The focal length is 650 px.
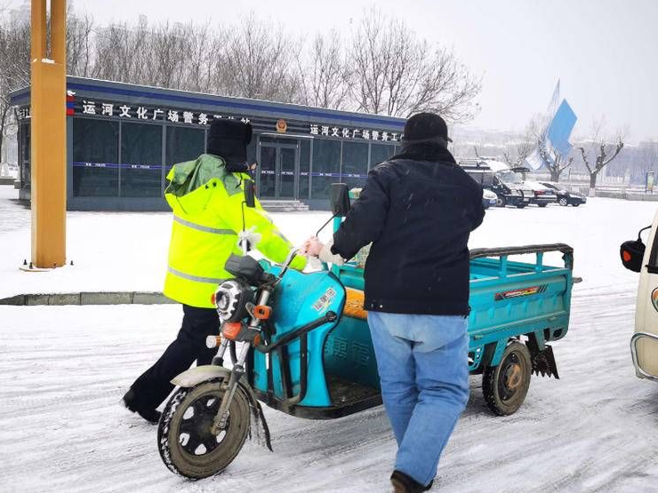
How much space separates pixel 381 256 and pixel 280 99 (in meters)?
39.2

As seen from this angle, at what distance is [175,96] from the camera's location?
70.0ft

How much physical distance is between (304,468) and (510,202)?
2955 centimetres

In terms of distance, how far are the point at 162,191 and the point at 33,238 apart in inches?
506

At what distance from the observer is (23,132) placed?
72.8 ft

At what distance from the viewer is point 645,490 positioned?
350 cm

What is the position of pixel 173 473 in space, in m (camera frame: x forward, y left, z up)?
(3.36, 0.80, -1.17)

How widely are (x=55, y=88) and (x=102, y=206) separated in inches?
498

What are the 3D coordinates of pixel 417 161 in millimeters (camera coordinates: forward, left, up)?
(3207, -436, 421)

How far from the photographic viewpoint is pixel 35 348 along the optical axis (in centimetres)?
553

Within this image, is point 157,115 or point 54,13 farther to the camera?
point 157,115

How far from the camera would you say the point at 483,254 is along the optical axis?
4140 mm

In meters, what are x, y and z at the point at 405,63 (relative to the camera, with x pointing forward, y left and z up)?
(37.33, -4.38, 10.55)

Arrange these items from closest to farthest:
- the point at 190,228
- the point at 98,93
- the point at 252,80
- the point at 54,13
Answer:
the point at 190,228
the point at 54,13
the point at 98,93
the point at 252,80

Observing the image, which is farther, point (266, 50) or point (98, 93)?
point (266, 50)

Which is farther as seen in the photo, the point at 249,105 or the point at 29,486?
the point at 249,105

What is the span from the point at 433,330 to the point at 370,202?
0.68 metres

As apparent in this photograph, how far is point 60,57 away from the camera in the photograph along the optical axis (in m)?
8.57

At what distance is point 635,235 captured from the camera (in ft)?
60.5

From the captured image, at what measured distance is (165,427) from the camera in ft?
10.4

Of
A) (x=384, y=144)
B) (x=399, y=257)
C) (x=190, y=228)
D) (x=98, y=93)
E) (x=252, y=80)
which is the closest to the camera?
(x=399, y=257)

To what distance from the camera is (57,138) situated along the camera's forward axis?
28.3 feet

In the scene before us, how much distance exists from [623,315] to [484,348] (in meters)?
4.51
